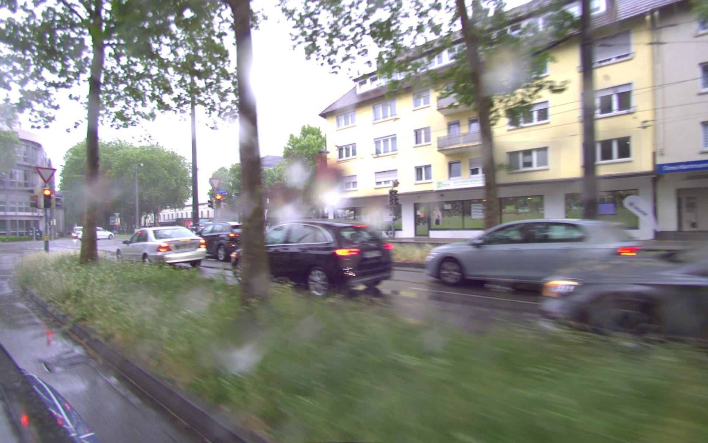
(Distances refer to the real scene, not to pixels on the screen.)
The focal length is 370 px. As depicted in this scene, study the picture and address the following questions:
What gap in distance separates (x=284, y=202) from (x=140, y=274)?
69.5 metres

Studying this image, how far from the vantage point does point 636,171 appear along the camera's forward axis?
19181 millimetres

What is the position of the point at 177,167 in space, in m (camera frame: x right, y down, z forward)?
(-35.80, -10.80, 77.27)

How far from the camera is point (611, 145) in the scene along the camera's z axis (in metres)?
20.2

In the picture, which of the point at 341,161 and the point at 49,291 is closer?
the point at 49,291

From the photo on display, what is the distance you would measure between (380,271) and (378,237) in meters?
0.65

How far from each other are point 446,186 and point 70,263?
21.0 metres

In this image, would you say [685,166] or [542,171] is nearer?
[685,166]

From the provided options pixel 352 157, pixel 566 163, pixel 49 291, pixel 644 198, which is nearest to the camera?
pixel 49 291

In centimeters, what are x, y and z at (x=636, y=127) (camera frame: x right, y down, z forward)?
(1500, -468, 1919)

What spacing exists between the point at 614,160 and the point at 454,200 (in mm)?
9334

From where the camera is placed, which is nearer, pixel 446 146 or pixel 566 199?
pixel 566 199

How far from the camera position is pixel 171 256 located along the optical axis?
36.8ft

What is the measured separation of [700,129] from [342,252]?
2061 cm

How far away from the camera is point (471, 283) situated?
812 centimetres

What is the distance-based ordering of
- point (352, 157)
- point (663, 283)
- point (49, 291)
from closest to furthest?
point (663, 283) → point (49, 291) → point (352, 157)

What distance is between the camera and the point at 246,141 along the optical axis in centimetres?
475

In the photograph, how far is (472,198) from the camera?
25111 millimetres

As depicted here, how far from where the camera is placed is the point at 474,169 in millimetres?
25066

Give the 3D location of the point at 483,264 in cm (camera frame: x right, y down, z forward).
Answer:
(280, 90, 766)

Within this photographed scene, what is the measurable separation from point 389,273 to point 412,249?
186 inches

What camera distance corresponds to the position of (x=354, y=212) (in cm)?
3228

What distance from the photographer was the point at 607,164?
19947 millimetres
